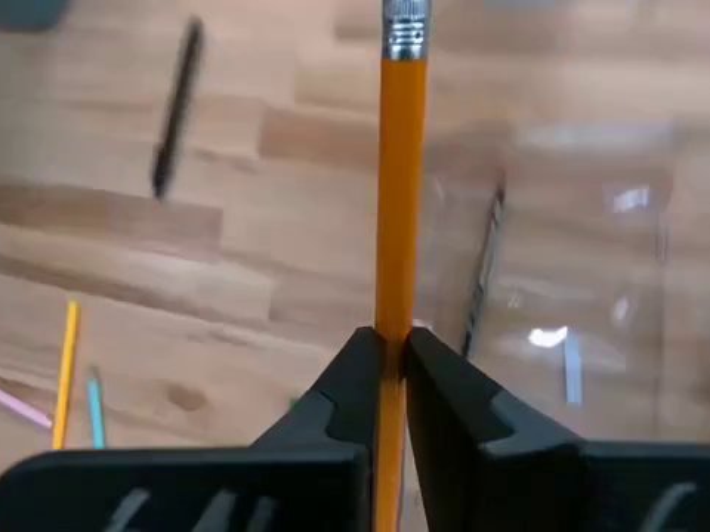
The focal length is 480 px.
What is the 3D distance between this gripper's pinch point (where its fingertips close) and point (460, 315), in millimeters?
237

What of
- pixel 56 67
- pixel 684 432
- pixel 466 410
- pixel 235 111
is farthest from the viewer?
pixel 56 67

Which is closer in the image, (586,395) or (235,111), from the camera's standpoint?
(586,395)

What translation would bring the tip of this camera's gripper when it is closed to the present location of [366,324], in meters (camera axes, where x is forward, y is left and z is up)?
(0.241, 0.001, -0.024)

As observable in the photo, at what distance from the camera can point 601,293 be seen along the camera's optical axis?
1.045 feet

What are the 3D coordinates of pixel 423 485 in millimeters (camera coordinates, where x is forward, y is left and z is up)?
(84, -12, -38)

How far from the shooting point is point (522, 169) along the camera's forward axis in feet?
1.077

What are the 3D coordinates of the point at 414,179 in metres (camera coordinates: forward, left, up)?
(0.088, -0.011, 0.016)

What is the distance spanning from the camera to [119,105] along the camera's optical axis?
39.0cm

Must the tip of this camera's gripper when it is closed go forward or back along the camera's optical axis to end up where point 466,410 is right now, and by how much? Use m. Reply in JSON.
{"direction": "back", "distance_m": 0.041}

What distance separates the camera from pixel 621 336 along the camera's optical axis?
12.44 inches

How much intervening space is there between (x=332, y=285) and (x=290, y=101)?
0.469ft

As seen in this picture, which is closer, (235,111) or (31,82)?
(235,111)

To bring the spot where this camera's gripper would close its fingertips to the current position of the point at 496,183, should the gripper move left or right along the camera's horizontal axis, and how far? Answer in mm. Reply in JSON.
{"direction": "right", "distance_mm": 88}

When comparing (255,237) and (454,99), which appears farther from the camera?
(255,237)

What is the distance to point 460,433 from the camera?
0.213 feet

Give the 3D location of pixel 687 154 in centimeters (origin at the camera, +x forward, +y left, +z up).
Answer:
(30.8, -21.4, 7.2)

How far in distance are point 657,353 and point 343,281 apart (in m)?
0.214

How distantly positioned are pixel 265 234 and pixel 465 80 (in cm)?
18.2

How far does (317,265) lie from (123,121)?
0.666 ft

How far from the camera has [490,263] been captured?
1.090 feet

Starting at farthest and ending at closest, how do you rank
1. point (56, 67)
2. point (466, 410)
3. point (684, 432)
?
point (56, 67) > point (684, 432) > point (466, 410)

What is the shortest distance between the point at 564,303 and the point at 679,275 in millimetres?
73

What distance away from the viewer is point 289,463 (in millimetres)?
35

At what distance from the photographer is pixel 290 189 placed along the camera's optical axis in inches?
14.21

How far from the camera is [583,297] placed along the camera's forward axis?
12.62 inches

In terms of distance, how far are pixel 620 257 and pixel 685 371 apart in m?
0.083
